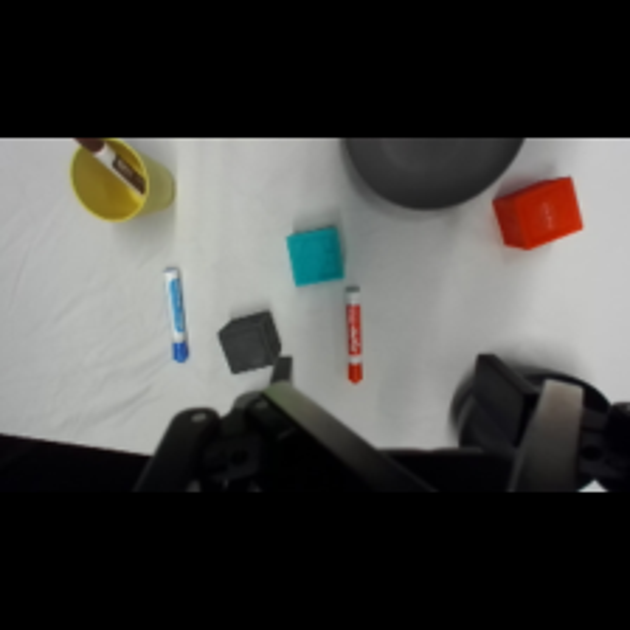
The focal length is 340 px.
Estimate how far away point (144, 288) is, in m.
0.449
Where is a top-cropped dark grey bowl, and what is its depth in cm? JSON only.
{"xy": [428, 170], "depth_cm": 38.4}
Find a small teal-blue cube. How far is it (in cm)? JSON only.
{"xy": [316, 254], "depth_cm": 37.3}
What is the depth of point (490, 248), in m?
0.406
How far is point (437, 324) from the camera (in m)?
0.435
